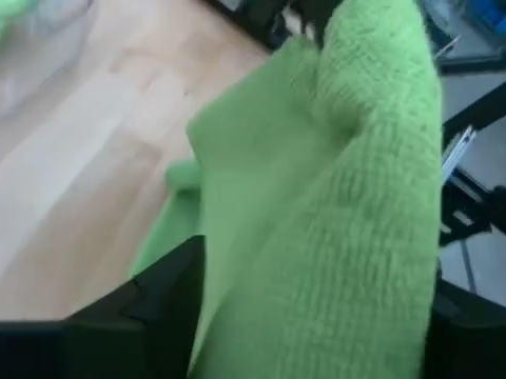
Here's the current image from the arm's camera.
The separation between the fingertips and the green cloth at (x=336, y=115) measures 5 cm.
